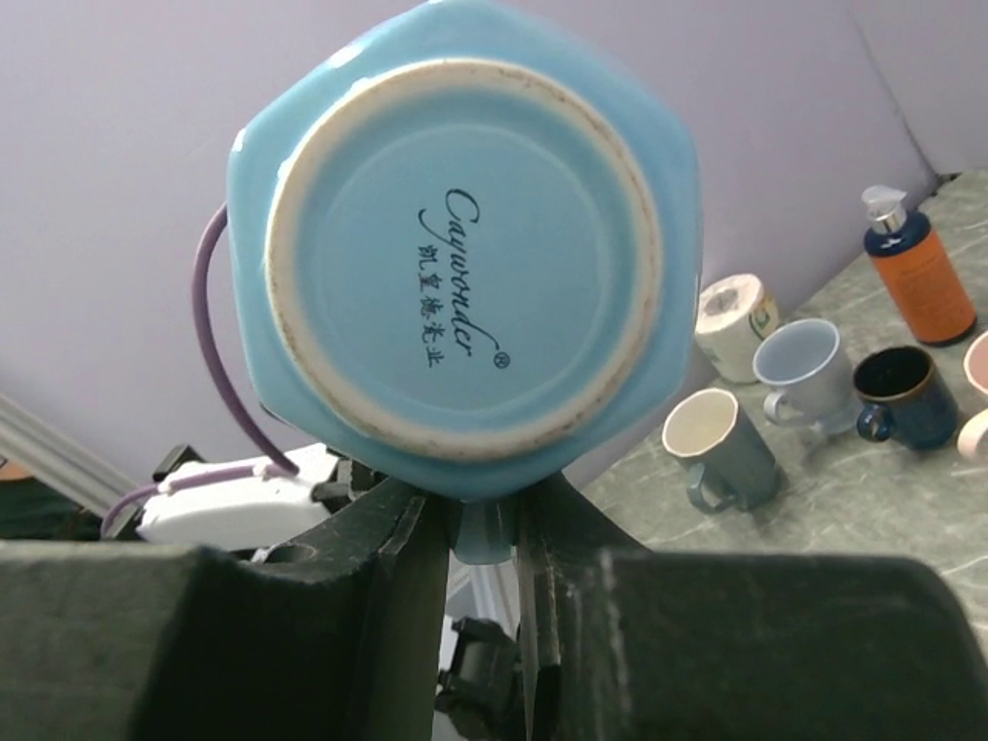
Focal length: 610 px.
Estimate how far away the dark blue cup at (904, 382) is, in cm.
53.8
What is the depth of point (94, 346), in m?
0.687
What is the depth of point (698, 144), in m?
0.718
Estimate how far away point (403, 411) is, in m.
0.072
